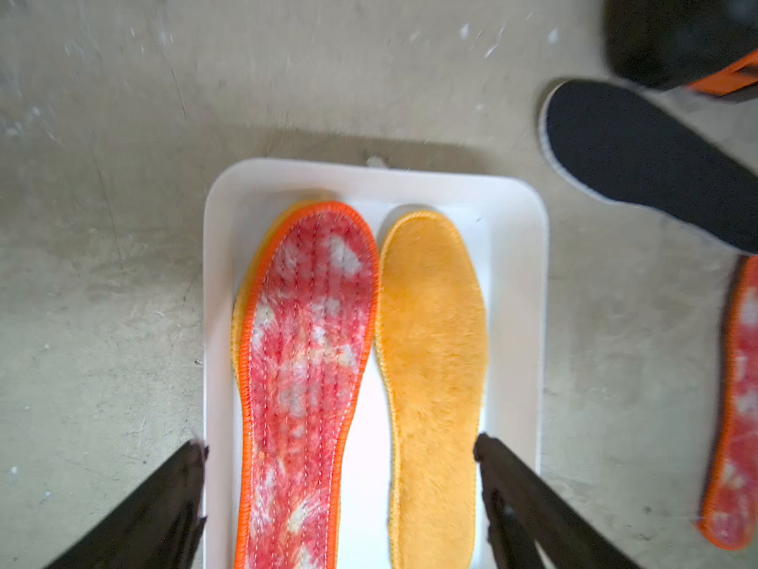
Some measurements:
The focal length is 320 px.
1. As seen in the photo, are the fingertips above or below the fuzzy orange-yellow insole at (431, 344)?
Below.
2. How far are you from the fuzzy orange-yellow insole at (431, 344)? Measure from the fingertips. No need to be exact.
12 centimeters.
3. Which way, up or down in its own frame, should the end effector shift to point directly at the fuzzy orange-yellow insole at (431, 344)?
Down.
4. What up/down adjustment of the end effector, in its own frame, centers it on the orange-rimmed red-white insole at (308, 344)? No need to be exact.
Down: 2 centimeters.
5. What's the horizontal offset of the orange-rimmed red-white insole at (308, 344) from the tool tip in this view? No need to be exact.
Left: 2 centimeters.
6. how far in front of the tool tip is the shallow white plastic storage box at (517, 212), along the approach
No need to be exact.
13 centimeters.
